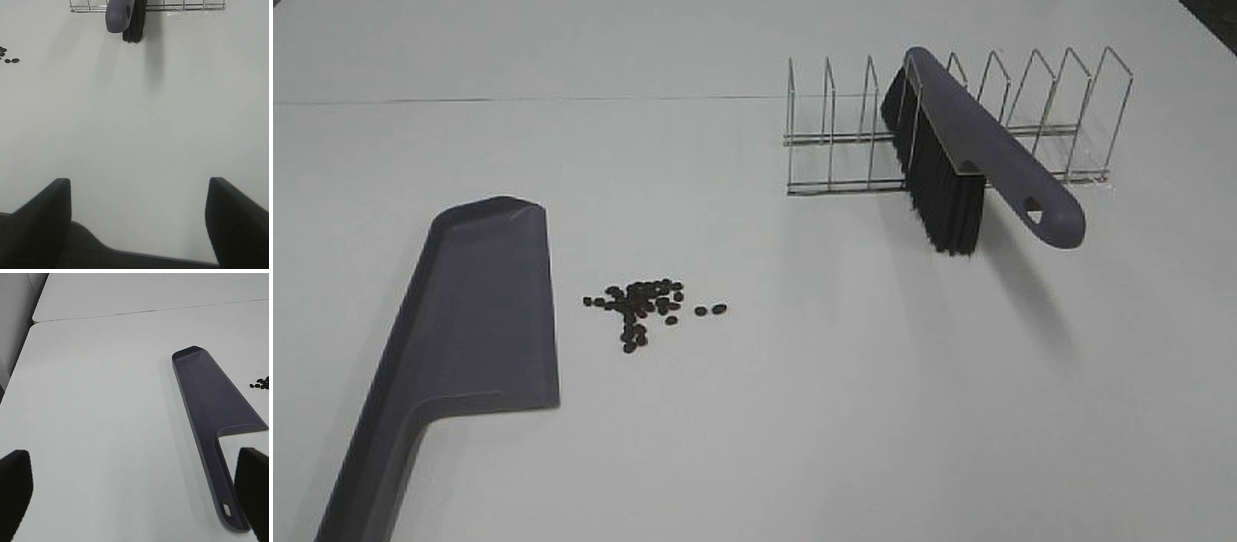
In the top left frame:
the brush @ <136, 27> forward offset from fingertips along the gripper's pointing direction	0.421 metres
